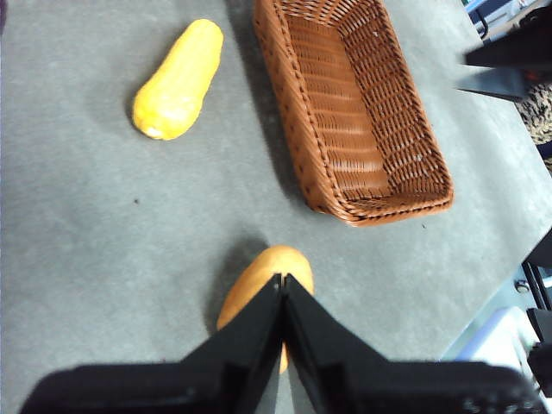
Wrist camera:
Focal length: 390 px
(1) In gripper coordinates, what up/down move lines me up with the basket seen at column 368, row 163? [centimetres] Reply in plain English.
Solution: The up/down move of the end effector in its own frame that lines it up with the basket seen at column 368, row 163 is 3.6 cm down.
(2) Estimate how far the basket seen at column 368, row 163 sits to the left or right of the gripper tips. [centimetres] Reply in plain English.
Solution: The lateral shift required before the jaws line up with the basket seen at column 368, row 163 is 9.7 cm to the right.
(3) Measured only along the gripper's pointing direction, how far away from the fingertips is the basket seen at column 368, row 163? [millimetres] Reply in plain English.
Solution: Along the gripper's pointing direction, the basket seen at column 368, row 163 lies ahead of the fingertips by 317 mm.
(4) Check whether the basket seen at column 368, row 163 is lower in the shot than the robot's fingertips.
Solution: No.
